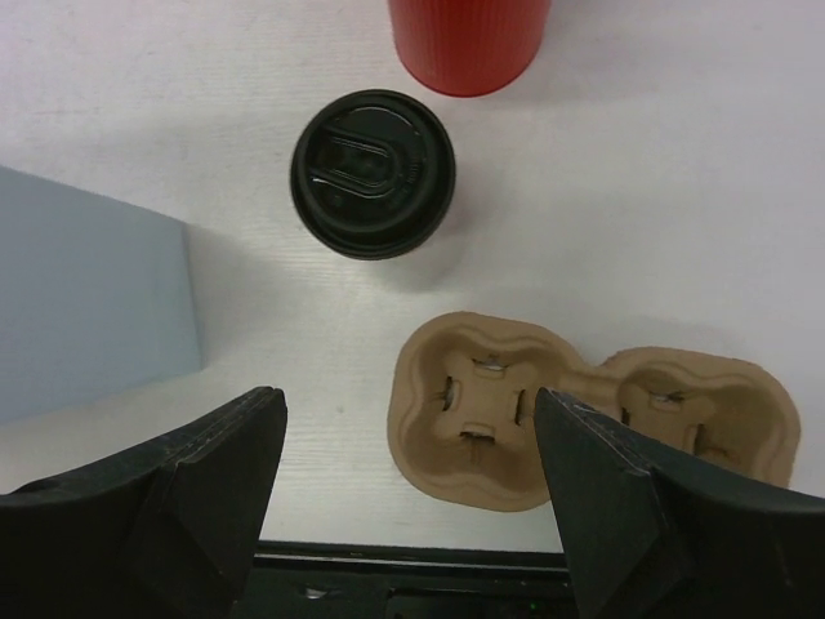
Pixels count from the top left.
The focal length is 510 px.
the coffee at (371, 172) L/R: left
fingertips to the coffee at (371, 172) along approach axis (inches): 5
